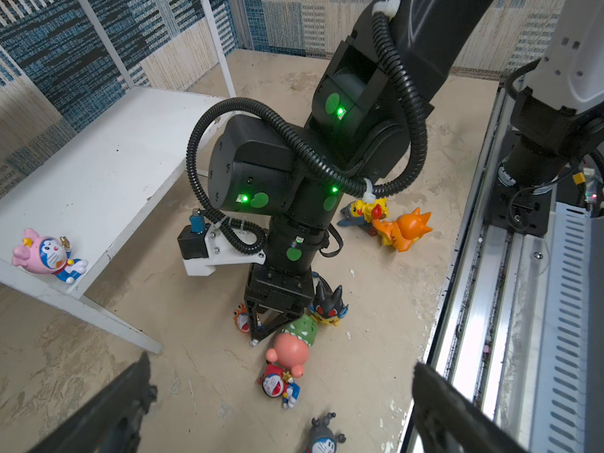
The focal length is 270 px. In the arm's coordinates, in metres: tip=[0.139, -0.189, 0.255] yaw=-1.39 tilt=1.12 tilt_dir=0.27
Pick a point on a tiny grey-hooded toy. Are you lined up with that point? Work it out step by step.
Tiny grey-hooded toy: at (322, 444)
Going straight down, the gripper lands at: (318, 419)
Offset right in the picture: about 0.003 m
Offset up in the picture: about -0.019 m
Picture right, in the arm's axes = (cos(yaw), sin(yaw)) = (cos(-1.39), sin(-1.39)) = (0.180, -0.984)
Picture up, in the arm's axes = (-sin(yaw), cos(yaw)) = (0.984, 0.180)
Move = offset right * picture right + offset up * picture up = 0.003 * (0.180, -0.984) + (-0.019) * (0.984, 0.180) = (-0.018, -0.006) m
Target = tip + move = (0.139, -0.189) + (-0.018, -0.006) = (0.121, -0.195) m
Distance to move = sqrt((-0.018)^2 + (-0.006)^2) = 0.019 m
Lined up (within 0.02 m)? 0.019 < 0.02, so yes
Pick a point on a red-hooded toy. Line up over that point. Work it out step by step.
Red-hooded toy: at (275, 386)
Going straight down, the gripper lands at: (318, 419)
Offset right in the picture: about -0.044 m
Offset up in the picture: about 0.029 m
Picture right, in the arm's axes = (cos(yaw), sin(yaw)) = (cos(-1.39), sin(-1.39)) = (0.180, -0.984)
Picture up, in the arm's axes = (-sin(yaw), cos(yaw)) = (0.984, 0.180)
Move = offset right * picture right + offset up * picture up = -0.044 * (0.180, -0.984) + 0.029 * (0.984, 0.180) = (0.021, 0.049) m
Target = tip + move = (0.139, -0.189) + (0.021, 0.049) = (0.160, -0.140) m
Distance to move = sqrt(0.021^2 + 0.049^2) = 0.053 m
Lined up to begin with (within 0.02 m)? 0.053 >= 0.02, so no
